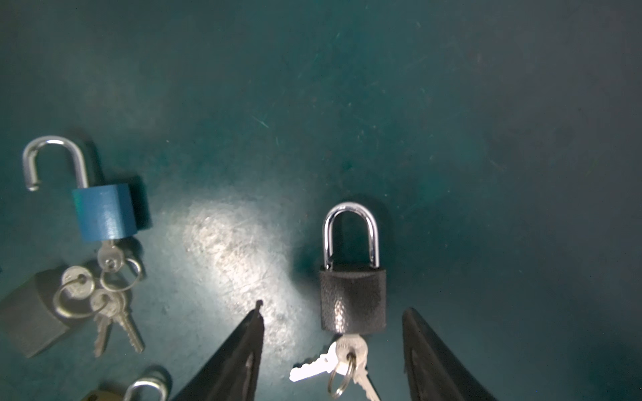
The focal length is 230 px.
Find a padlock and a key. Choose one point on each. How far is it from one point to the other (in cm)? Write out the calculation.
Padlock: pixel (353, 284), depth ≈ 10.6 cm
Key: pixel (326, 361), depth ≈ 12.1 cm
Offset across the image ≈ 4.7 cm
Depth offset = 12.1 - 10.6 = 1.5 cm
Distance = sqrt(offset across the image^2 + depth offset^2) = sqrt(4.7^2 + 1.5^2) = 4.9 cm
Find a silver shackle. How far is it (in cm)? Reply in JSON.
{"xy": [348, 206], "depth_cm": 11.1}
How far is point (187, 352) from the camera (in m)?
0.124
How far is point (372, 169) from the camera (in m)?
0.113
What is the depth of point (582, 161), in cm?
11.1
